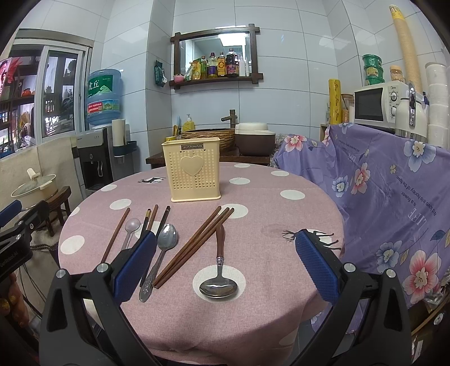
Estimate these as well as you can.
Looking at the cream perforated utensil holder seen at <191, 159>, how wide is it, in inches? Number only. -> 5
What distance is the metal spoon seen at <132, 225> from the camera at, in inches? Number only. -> 12
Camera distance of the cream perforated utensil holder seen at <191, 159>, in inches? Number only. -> 16
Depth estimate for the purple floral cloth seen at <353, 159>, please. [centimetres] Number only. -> 76
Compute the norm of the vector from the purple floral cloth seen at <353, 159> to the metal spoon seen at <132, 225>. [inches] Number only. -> 40
